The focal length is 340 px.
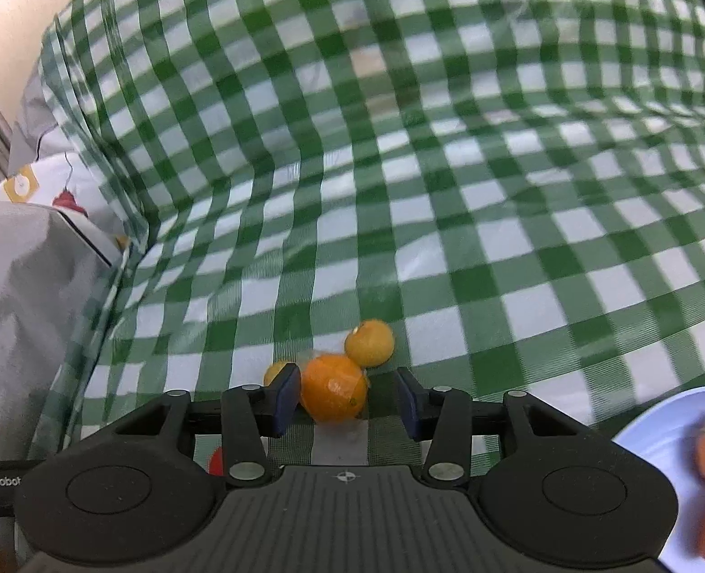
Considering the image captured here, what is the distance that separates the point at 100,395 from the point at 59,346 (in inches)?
3.36

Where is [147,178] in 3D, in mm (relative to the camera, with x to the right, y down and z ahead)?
(-268, -144, 370)

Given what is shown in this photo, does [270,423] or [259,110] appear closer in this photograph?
[270,423]

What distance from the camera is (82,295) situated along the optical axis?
0.30 metres

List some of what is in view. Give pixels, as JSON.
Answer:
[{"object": "blue plate", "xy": [653, 436]}]

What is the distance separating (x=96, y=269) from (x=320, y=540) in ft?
1.40

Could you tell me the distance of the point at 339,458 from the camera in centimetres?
16.7

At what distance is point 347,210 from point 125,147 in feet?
1.03

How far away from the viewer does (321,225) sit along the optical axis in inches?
11.11

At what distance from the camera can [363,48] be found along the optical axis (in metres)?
0.29

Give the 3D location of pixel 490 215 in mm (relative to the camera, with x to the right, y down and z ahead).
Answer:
(102, -53, 234)

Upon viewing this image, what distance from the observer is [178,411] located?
0.255 feet

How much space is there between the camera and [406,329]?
0.20 meters

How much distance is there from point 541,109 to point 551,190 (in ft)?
0.48

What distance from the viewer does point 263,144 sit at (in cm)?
35.9

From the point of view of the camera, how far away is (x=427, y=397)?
10.4cm

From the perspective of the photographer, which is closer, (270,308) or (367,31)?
(270,308)

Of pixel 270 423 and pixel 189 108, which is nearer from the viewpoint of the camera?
pixel 270 423
